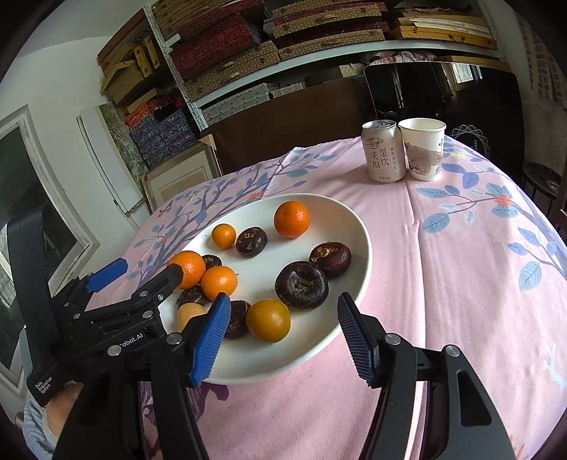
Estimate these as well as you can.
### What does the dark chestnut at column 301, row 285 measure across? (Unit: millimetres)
45

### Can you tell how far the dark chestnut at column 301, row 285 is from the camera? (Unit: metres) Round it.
0.18

